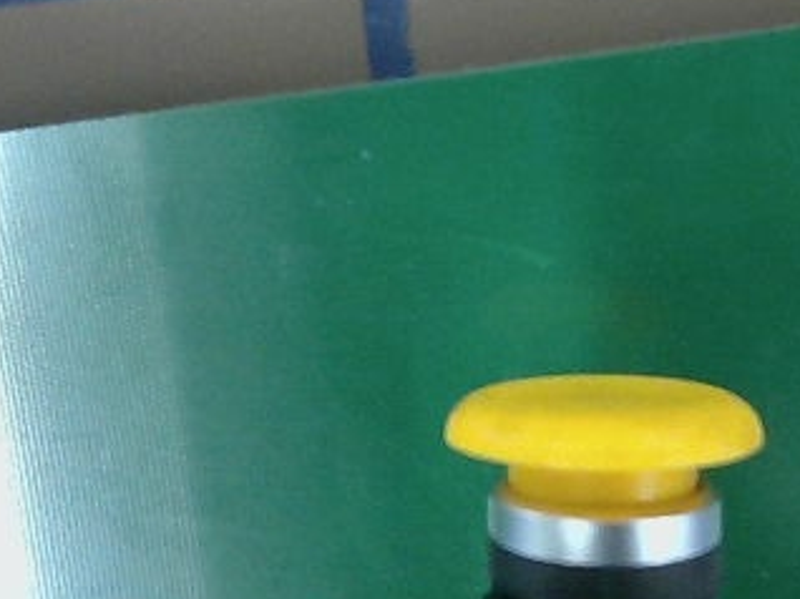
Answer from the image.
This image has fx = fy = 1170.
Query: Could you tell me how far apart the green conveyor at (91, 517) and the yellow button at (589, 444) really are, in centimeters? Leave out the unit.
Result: 10.1
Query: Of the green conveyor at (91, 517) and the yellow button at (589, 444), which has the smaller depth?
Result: yellow button
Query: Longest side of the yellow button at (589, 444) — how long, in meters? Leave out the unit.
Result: 0.040
